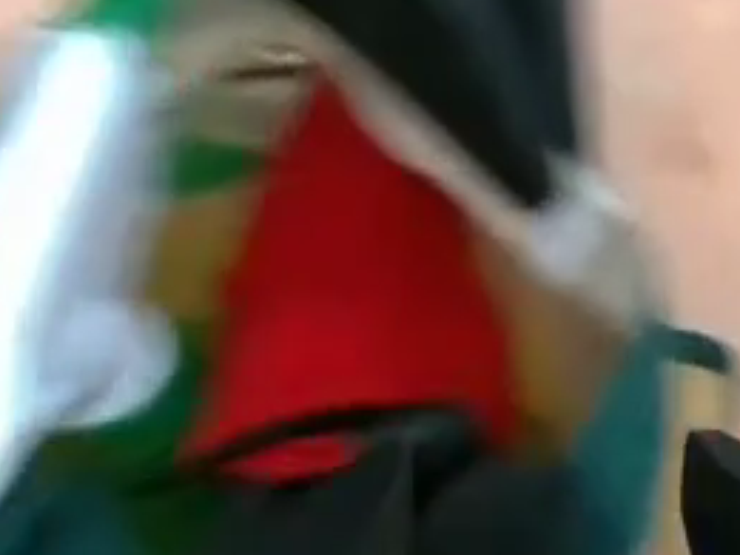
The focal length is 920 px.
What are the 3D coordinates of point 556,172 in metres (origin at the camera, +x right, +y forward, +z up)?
(0.033, 0.160, 0.018)

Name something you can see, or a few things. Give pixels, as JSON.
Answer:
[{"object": "green spray bottle", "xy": [38, 271]}]

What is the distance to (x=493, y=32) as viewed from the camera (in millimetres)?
155

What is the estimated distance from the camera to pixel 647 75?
326 mm

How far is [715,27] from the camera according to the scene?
1.084 feet

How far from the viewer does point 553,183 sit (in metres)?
0.16

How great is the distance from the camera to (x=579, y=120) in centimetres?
16.3

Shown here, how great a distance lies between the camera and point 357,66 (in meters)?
0.18

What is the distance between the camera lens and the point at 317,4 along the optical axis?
175 mm

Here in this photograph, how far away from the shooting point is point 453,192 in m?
0.18
